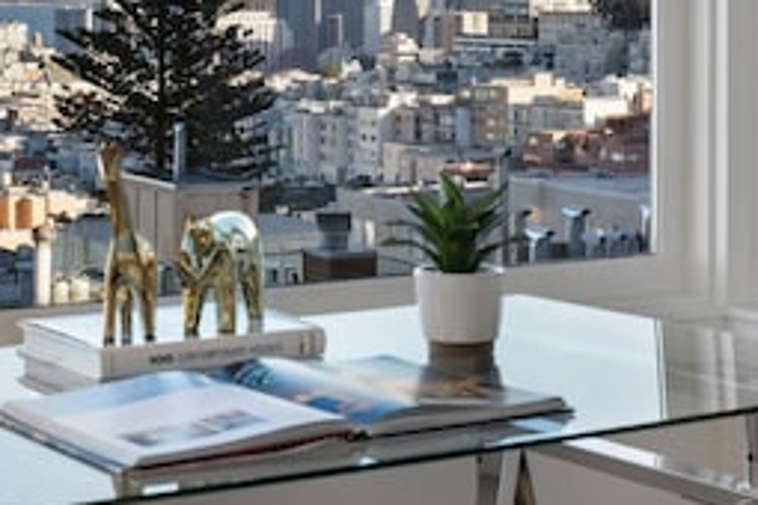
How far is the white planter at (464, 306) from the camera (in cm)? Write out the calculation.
Endpoints: (414, 299), (503, 299)
Physical span ≈ 10.7 cm
Apparent span = 503 − 414 = 89 px
Focal length ≈ 1870 px
Depth = focal length × physical span ÷ apparent span = 1870 × 10.7 ÷ 89 = 224.8 cm
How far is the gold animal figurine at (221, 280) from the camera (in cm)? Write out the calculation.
Endpoints: (221, 211), (221, 335)
Physical span ≈ 14.3 cm
Apparent span = 335 − 211 = 124 px
Depth = focal length × physical span ÷ apparent span = 1870 × 14.3 ÷ 124 = 215.7 cm
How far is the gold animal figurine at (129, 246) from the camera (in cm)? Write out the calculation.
Endpoints: (117, 144), (121, 346)
Physical span ≈ 22.4 cm
Apparent span = √((121 − 117)² + (346 − 144)²) = 202 px
Depth = focal length × physical span ÷ apparent span = 1870 × 22.4 ÷ 202 = 207.4 cm
